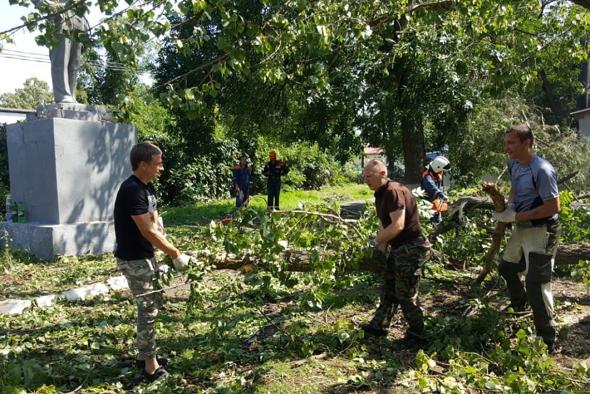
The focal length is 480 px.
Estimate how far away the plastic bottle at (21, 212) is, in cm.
759.0
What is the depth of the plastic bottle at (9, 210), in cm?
792.6
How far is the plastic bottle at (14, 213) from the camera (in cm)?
762.9
